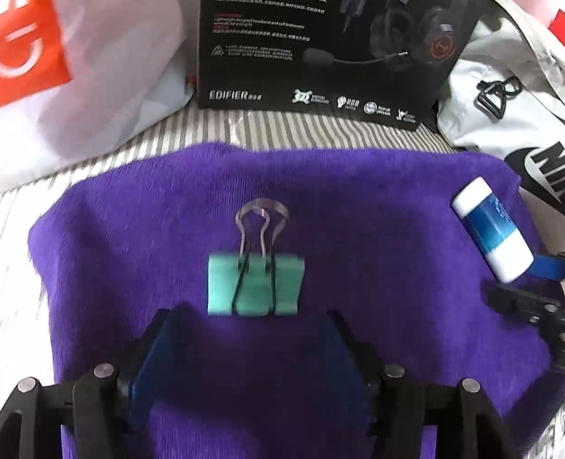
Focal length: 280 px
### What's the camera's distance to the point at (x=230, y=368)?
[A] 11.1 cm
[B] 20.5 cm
A

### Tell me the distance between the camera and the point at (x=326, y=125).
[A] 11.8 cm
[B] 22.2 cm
B

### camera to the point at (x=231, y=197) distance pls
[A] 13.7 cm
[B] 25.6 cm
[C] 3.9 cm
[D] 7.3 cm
A

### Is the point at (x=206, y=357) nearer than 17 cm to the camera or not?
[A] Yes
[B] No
A

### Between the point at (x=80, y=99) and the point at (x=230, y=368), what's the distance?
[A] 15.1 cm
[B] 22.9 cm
A

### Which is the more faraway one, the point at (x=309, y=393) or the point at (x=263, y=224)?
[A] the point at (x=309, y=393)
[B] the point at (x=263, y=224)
B

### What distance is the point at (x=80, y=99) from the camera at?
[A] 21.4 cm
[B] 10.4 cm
B

